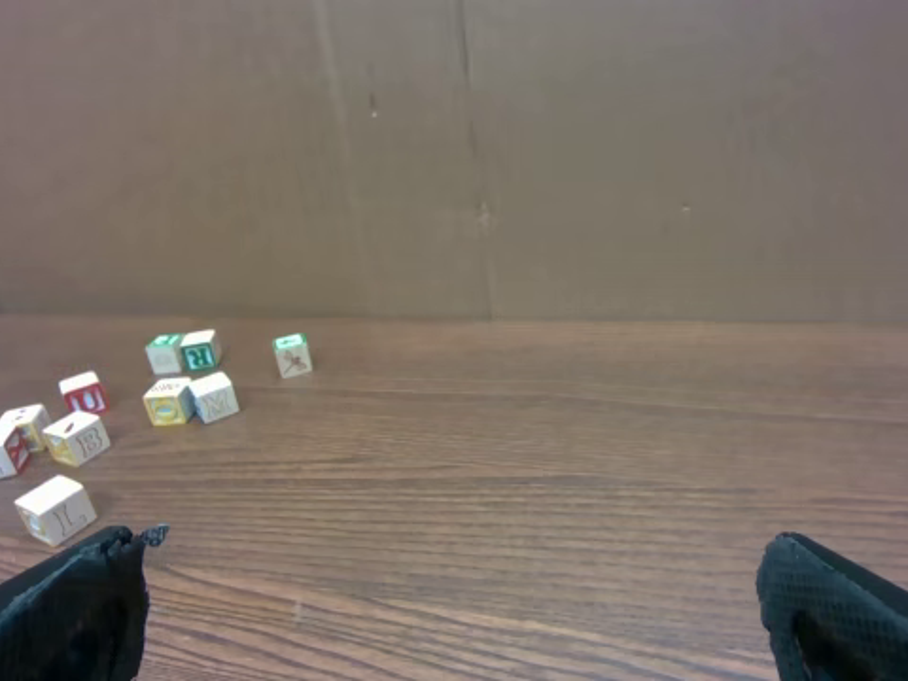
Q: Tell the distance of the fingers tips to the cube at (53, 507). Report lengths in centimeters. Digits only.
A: 40.1
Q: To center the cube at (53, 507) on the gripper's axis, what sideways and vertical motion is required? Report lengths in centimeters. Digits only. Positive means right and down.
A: (-26.5, 18.8)
